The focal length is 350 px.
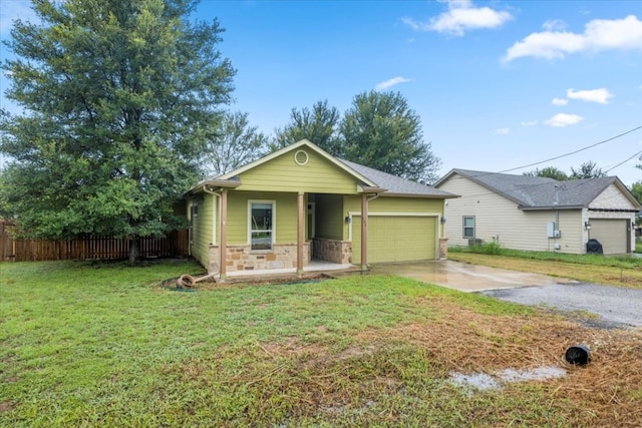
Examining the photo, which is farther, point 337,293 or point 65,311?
point 337,293

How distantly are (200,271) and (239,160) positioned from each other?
21.3 metres

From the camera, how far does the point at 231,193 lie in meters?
10.3

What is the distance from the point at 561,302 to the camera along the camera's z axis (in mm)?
7074

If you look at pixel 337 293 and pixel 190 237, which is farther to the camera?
pixel 190 237

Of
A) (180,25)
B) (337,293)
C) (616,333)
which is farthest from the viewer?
(180,25)

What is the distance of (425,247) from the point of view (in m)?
14.1

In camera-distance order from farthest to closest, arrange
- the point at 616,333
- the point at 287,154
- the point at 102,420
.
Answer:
the point at 287,154, the point at 616,333, the point at 102,420

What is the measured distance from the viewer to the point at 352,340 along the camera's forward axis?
181 inches

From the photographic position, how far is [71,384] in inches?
131

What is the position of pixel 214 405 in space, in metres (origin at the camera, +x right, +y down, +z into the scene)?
(-0.93, 1.67, 3.00)

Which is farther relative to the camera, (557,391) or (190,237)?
(190,237)

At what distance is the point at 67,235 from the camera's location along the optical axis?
1091 centimetres

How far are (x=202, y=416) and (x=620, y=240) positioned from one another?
22.4 metres

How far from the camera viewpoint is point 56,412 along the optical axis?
286 cm

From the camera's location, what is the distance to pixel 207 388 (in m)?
3.29

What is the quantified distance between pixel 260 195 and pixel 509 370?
825 cm

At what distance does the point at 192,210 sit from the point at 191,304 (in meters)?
8.66

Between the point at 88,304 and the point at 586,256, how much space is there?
1834 centimetres

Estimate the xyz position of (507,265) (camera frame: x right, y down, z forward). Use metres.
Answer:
(6.99, 1.92, 12.98)

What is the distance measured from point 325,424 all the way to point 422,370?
4.87 ft

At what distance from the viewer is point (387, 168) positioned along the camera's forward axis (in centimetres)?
3219

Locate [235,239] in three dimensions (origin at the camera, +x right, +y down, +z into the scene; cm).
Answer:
(-257, 75, 1036)
